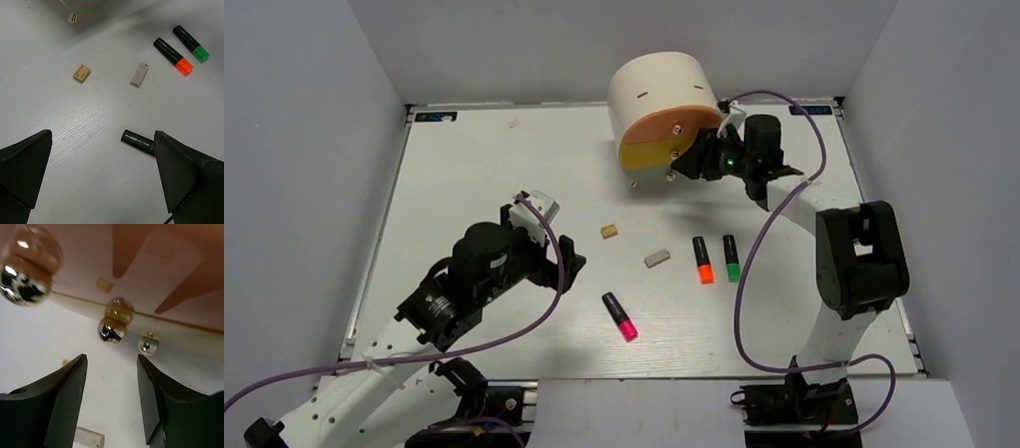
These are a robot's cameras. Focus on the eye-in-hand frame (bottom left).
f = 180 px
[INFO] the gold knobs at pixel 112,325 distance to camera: 13 cm
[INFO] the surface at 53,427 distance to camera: 8 cm
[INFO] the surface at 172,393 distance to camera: 7 cm
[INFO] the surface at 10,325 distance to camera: 50 cm
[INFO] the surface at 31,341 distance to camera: 44 cm
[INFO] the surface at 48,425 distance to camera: 7 cm
